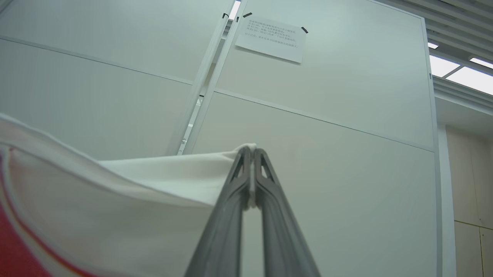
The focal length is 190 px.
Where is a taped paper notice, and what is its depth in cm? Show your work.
Pixel: (272, 40)
Opposite edges: (239, 29), (304, 46)
Size in pixels = √((304 − 239)² + (46 − 29)²) = 67 px
Actual size ≈ 33.3 cm
Distance = focal length × actual size ÷ size in pixels = 190 × 33.3 ÷ 67 = 94.4 cm
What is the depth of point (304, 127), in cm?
80.8
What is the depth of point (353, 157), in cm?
79.2
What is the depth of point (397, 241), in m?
0.699
